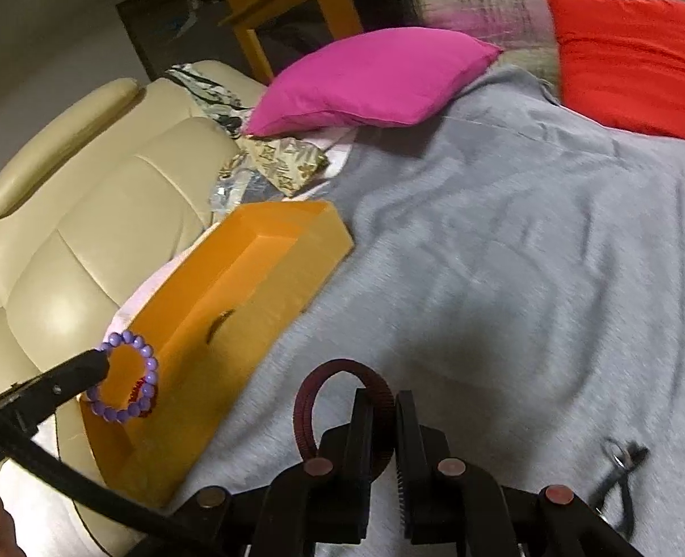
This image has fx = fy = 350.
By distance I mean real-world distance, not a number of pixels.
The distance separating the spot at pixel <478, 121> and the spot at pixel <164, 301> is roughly 517 mm.
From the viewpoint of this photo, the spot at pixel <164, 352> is 414 mm away.
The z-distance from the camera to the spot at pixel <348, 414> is 248 mm.
